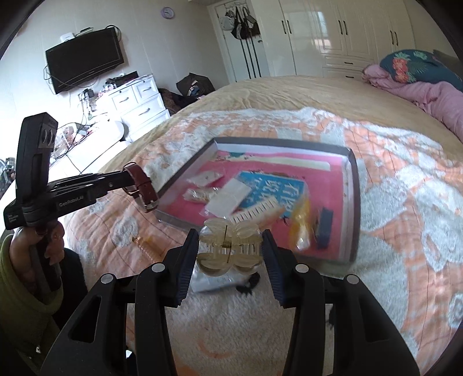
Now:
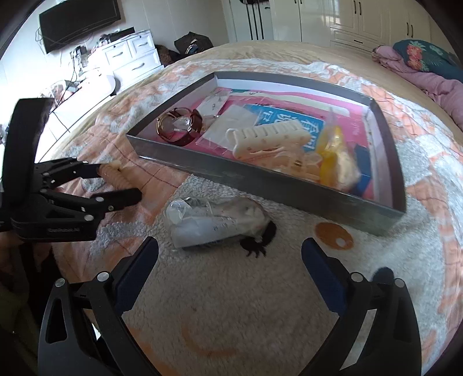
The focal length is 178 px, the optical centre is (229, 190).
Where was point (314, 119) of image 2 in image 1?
[296, 181]
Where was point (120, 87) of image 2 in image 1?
[129, 132]
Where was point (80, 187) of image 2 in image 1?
[110, 242]
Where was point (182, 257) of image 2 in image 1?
[198, 297]
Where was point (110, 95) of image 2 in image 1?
[120, 140]
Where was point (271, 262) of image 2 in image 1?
[256, 299]
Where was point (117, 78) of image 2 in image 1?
[125, 124]
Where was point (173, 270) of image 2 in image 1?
[192, 305]
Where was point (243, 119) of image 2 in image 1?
[237, 192]
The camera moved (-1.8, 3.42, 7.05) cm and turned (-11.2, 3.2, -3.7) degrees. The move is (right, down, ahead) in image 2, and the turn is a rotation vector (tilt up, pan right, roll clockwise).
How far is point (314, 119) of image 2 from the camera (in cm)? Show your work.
Same point in image 1: (296, 181)
Lens distortion: too large to triangulate
Estimated depth ≈ 21.0 cm
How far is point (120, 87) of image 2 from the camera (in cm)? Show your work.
Same point in image 1: (129, 132)
Lens distortion: too large to triangulate
Estimated depth ≈ 103.5 cm
